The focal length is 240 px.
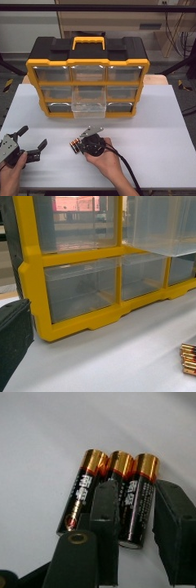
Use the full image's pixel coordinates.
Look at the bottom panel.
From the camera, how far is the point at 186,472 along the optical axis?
0.429 feet

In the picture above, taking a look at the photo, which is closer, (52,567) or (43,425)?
(52,567)

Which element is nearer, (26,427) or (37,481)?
(37,481)

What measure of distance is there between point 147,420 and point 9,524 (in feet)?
0.342

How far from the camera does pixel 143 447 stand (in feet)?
0.469

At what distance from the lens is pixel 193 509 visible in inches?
2.95

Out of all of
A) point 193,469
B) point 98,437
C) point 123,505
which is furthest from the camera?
point 98,437

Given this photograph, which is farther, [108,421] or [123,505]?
[108,421]

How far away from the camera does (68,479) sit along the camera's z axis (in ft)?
0.460

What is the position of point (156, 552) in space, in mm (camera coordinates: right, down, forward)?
(28, 30, 114)

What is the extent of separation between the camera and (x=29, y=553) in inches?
4.86

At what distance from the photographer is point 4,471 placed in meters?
0.150

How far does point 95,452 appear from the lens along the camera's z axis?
0.131 meters

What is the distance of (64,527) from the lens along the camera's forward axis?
116mm

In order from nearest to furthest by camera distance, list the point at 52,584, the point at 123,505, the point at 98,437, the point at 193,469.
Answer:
the point at 52,584, the point at 123,505, the point at 193,469, the point at 98,437

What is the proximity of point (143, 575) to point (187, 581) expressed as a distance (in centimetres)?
3.7

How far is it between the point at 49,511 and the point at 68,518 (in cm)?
2.0

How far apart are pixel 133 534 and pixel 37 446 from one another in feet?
0.285

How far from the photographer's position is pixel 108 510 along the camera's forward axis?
0.253ft

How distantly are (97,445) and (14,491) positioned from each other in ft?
0.183

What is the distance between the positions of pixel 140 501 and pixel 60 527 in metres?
0.040

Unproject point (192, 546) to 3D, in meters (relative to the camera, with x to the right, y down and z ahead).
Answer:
(0.029, 0.017, 0.071)

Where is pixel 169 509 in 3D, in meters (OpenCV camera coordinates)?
(0.024, 0.006, 0.078)
